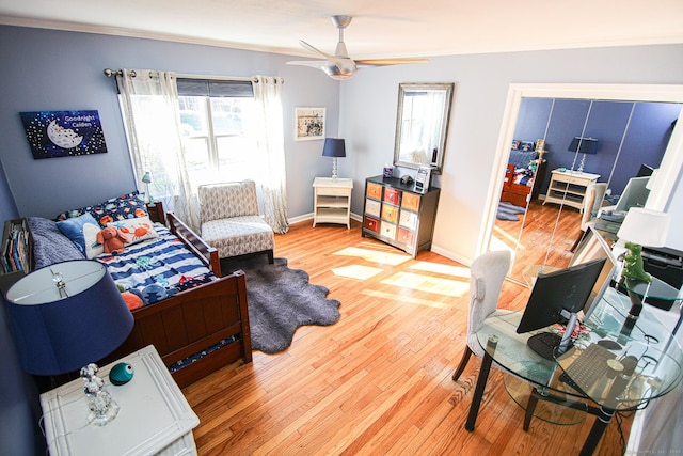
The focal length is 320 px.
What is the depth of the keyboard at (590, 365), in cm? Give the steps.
Edge pixels: (606, 348), (571, 387)
Actual size ≈ 28.0 cm
Size in pixels = √((606 − 571)² + (387 − 348)²) = 52 px
Distance = focal length × actual size ÷ size in pixels = 320 × 28.0 ÷ 52 = 172.3 cm
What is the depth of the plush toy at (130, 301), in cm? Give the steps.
Edge pixels: (126, 291), (137, 309)
Actual size ≈ 13.0 cm
Size in pixels = √((137 − 126)² + (309 − 291)²) = 21 px
Distance = focal length × actual size ÷ size in pixels = 320 × 13.0 ÷ 21 = 198.1 cm
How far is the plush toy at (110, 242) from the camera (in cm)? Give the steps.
Edge pixels: (96, 240), (127, 241)
Actual size ≈ 28.6 cm
Size in pixels = √((127 − 96)² + (241 − 240)²) = 31 px
Distance = focal length × actual size ÷ size in pixels = 320 × 28.6 ÷ 31 = 295.2 cm
